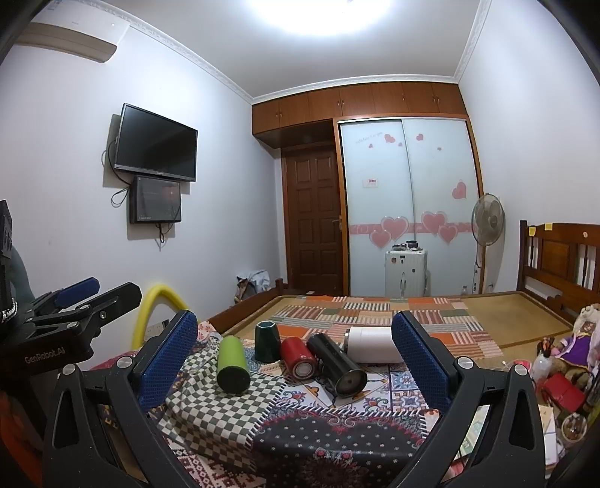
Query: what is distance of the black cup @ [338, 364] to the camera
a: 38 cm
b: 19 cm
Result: a: 38 cm
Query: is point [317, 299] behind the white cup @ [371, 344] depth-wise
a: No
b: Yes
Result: b: Yes
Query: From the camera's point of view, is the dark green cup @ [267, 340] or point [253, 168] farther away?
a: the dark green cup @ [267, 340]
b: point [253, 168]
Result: b: point [253, 168]
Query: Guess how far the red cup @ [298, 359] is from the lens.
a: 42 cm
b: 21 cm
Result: a: 42 cm
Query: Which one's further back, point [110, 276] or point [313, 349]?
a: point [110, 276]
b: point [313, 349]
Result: a: point [110, 276]
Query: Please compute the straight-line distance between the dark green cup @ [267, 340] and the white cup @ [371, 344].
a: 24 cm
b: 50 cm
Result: a: 24 cm
